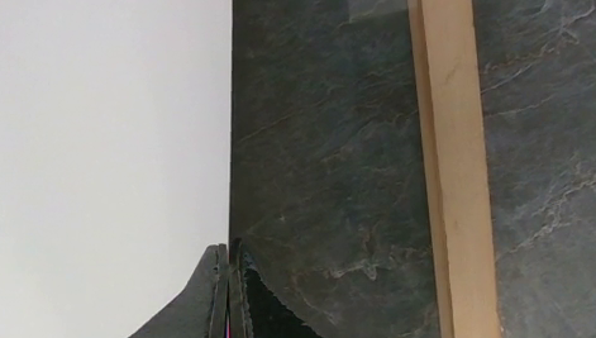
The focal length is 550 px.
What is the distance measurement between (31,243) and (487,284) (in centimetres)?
21.4

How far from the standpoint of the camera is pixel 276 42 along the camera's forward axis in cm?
22.3

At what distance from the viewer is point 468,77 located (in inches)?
7.60

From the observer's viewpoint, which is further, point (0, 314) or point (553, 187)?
point (0, 314)

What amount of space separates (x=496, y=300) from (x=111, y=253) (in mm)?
169

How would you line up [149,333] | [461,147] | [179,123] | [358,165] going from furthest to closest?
[179,123] > [358,165] > [461,147] > [149,333]

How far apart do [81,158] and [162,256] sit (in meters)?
0.062

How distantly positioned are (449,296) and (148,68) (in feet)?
0.513

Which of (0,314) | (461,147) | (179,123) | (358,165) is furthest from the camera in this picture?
(0,314)

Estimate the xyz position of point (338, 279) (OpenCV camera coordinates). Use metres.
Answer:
(0.016, 0.045, 0.225)

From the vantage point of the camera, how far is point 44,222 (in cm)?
26.3

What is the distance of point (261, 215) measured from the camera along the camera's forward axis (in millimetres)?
231

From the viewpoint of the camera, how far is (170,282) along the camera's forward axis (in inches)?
9.83

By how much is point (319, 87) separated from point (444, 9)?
0.176 feet

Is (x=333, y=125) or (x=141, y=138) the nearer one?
(x=333, y=125)

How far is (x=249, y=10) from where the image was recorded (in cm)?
22.4

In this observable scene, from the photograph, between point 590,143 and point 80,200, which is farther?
point 80,200

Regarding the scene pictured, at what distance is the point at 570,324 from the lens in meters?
0.206

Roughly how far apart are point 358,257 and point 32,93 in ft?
0.569

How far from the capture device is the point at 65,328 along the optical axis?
266mm

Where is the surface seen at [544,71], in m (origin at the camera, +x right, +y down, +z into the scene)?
(0.085, -0.033, 0.202)

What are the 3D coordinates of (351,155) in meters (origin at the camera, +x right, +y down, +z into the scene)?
(0.020, -0.005, 0.219)

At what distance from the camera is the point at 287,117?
0.735 ft
